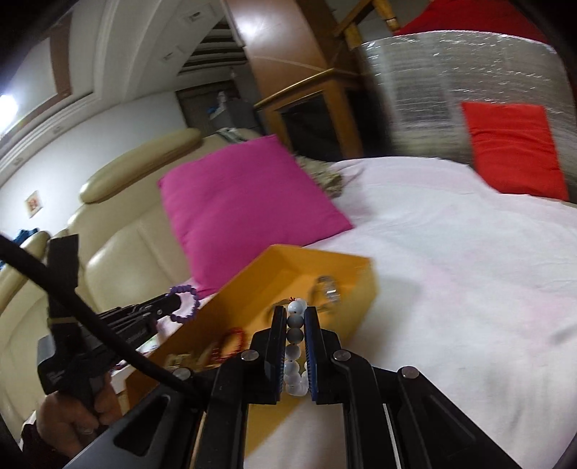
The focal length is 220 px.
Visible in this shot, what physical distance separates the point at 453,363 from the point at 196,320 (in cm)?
35.7

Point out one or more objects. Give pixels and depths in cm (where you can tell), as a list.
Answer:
- orange tray (357,289): 24.4 cm
- purple bracelet (188,301)
- white bead bracelet (296,334)

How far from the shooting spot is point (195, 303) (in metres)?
0.263

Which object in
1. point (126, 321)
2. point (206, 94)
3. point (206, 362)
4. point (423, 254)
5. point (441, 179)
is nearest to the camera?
point (126, 321)

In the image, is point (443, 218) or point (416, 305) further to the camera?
point (443, 218)

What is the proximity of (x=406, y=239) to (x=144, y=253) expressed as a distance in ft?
2.003

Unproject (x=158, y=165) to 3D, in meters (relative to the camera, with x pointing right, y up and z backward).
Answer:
(-0.466, 0.311, -0.629)

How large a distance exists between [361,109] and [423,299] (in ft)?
2.907

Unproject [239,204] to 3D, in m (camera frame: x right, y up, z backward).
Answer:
(-0.111, 0.106, -0.456)

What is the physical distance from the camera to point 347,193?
0.594m

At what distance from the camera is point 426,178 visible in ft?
1.555

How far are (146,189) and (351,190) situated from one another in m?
0.647

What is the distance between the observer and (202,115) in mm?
3721

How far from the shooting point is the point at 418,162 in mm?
536

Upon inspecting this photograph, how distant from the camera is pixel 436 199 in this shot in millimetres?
435

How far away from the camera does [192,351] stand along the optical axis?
12.29 inches

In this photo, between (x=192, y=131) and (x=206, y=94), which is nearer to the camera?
(x=192, y=131)

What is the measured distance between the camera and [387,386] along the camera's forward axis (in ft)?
0.213
